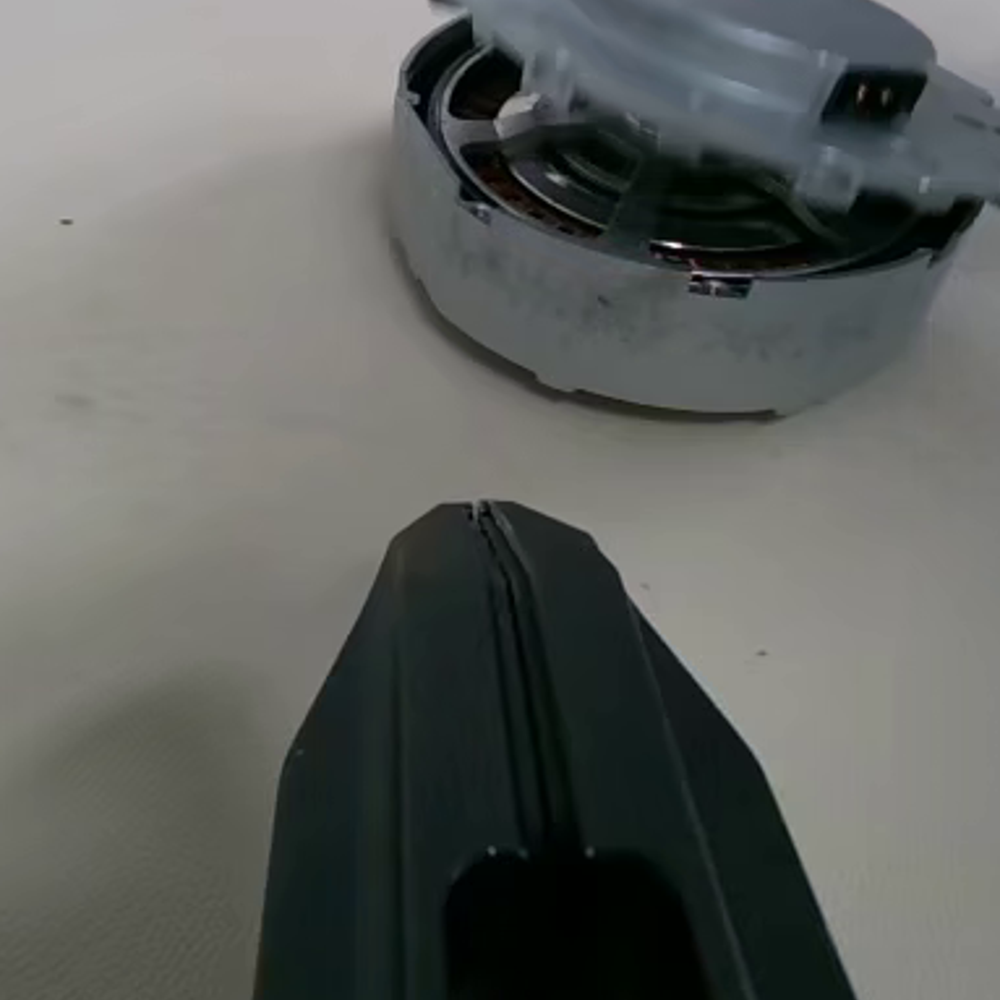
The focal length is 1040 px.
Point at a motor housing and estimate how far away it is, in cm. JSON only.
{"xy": [664, 304], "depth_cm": 14.3}
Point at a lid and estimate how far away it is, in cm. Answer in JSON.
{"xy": [729, 43], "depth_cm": 13.5}
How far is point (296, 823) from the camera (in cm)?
6.1
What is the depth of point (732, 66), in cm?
13.6
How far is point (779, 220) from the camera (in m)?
0.15
